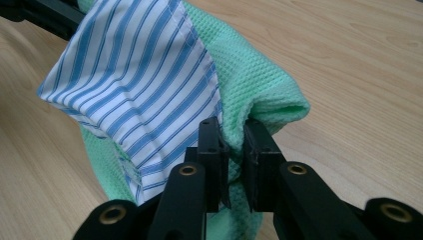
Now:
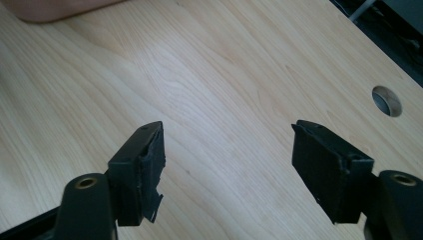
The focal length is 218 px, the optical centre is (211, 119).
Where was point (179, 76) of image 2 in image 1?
hidden
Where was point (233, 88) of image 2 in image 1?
[243, 33]
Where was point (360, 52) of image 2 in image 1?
out of view
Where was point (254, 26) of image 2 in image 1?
out of view
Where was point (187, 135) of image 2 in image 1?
hidden
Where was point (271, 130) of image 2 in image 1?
[290, 55]
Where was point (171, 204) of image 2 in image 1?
hidden
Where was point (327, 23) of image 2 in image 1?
out of view
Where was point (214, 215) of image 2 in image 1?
hidden
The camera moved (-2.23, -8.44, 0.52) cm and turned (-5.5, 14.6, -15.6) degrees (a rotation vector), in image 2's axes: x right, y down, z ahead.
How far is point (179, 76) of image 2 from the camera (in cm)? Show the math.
In image 1: hidden, so can't triangulate
Depth ≈ 23.2 cm
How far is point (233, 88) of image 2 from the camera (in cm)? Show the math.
In image 1: (243, 33)
Lens distortion: small
With the camera's turn undone = (243, 33) rotated by (5.5, -14.6, 15.6) degrees = (213, 15)
Shift in y = 15 - 88 = -73 px
Pixels from centre = 15 - 119 = -104 px
Depth = (focal length * move down - pixels from centre * move ahead) / shift = (218 * (-8.44) - (-104) * 0.52) / (-73) = (-1839.92 - (-54.08)) / (-73) = -1785.84 / (-73) = 24.5 cm
